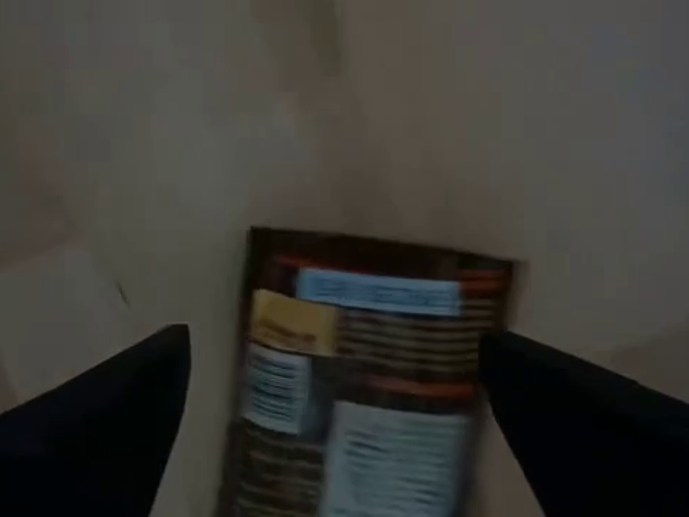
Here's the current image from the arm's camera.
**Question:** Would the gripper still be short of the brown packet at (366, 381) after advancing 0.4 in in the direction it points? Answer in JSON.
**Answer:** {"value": true}

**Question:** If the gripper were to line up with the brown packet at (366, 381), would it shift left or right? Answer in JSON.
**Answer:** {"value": "right"}

